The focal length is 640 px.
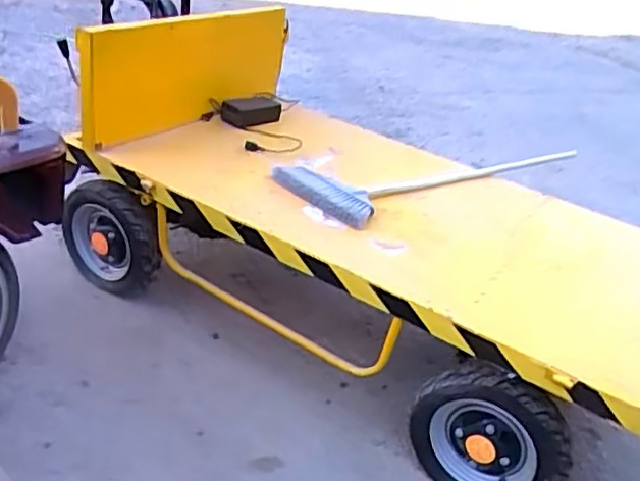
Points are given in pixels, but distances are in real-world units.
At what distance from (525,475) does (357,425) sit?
369mm

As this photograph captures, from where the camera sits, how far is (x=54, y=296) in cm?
155.7

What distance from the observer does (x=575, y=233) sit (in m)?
1.57

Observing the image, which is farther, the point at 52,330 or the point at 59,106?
the point at 59,106

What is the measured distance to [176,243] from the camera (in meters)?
1.85

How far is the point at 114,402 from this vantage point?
4.507 feet

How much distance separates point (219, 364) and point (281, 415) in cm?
20.5

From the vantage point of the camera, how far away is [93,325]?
1537mm

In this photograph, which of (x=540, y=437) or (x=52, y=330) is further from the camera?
(x=52, y=330)

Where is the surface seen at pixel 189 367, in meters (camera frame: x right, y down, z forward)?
(-0.305, 0.296, 1.486)

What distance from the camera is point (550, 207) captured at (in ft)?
5.57

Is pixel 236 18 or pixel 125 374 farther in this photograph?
pixel 236 18

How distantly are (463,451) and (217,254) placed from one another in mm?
888

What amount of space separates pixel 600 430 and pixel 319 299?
76.5 cm

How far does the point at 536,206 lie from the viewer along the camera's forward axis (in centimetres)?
167.2

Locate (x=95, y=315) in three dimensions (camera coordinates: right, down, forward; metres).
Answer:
(-0.550, 0.183, 1.559)

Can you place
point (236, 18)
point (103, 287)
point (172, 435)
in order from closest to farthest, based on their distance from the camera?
1. point (172, 435)
2. point (103, 287)
3. point (236, 18)

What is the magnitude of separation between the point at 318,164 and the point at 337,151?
66 mm

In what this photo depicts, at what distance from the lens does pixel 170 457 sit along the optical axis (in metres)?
1.27

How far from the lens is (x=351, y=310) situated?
5.604ft

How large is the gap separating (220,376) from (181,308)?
8.88 inches

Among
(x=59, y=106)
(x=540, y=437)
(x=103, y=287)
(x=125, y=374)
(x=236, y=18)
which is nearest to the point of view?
(x=540, y=437)

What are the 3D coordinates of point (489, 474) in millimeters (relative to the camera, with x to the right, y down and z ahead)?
(333, 459, 1250)
